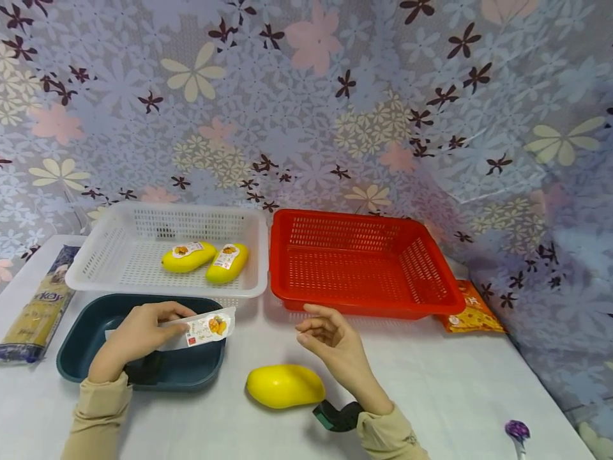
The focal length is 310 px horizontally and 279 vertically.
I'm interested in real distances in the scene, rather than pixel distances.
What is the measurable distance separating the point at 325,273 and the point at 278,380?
0.317 meters

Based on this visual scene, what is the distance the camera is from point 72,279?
0.466 metres

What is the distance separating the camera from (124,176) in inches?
23.34

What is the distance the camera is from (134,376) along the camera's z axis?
0.381 meters

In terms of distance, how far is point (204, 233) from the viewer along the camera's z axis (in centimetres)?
72.0

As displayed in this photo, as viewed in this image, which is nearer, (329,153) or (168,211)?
(329,153)

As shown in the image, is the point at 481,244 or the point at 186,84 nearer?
the point at 186,84

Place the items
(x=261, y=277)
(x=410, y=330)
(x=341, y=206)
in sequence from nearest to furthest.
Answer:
(x=261, y=277) < (x=410, y=330) < (x=341, y=206)

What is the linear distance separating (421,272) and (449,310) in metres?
0.118

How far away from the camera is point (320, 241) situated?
30.20 inches

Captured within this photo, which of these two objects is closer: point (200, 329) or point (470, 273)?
point (200, 329)

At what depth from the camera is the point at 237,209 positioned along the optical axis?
709mm

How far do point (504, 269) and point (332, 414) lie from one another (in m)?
0.521

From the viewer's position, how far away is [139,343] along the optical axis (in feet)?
1.192

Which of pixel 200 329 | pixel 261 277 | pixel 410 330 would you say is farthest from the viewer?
pixel 410 330

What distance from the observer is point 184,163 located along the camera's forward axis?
57.9 cm

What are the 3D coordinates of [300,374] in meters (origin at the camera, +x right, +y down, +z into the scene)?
(-0.010, 0.240, 0.468)

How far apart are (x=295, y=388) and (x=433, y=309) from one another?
0.340 m

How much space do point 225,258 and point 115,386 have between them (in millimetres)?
336

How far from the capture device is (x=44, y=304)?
490 millimetres

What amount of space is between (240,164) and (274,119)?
12.0cm

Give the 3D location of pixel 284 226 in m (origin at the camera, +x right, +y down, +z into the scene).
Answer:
(-0.051, -0.009, 0.704)

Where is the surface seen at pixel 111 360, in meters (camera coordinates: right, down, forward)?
(-0.233, 0.174, 0.340)
